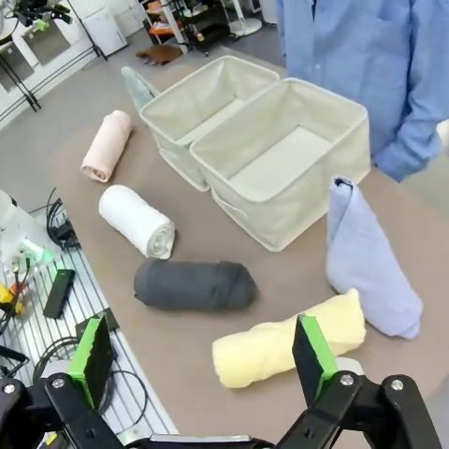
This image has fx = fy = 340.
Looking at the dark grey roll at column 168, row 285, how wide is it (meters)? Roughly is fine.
0.08 meters

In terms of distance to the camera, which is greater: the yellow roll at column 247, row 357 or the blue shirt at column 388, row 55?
The blue shirt

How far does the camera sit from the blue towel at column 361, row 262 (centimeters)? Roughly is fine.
43 centimeters

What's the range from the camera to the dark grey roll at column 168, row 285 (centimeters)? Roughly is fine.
55 centimeters

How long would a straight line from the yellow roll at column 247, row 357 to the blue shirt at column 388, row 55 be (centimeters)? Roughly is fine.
61 centimeters

